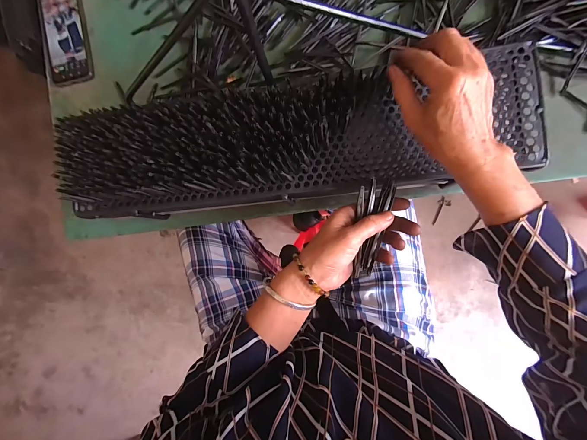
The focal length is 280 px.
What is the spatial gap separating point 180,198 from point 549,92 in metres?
0.539

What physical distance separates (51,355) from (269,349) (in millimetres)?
1559

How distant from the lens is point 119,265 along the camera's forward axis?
3.862ft

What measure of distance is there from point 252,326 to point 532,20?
0.548 m

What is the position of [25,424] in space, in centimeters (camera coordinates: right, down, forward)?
(-130.3, 99.4, 133.6)

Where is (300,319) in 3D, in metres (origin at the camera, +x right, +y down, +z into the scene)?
(0.008, 0.113, 0.314)

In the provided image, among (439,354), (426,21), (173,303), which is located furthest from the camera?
(173,303)

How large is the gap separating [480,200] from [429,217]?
2.610 feet

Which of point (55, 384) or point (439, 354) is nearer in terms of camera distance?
point (439, 354)

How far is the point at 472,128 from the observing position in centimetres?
24.1

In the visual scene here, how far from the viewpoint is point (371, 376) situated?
28.7cm

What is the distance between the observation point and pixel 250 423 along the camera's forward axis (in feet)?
0.774

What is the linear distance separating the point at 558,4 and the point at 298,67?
13.99 inches

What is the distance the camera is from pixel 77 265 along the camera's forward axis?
1.218m

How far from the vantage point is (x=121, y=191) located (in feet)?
1.137

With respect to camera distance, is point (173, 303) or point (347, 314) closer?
point (347, 314)

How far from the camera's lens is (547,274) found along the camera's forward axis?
0.801 feet

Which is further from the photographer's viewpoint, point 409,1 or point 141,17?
point 141,17

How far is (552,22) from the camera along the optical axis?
1.228ft

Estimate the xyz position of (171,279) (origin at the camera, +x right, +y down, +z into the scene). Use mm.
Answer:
(-507, 248, 1141)

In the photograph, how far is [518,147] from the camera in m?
0.324

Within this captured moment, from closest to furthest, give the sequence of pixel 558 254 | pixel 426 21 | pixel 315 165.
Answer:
pixel 558 254, pixel 315 165, pixel 426 21

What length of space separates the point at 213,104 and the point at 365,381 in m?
0.353
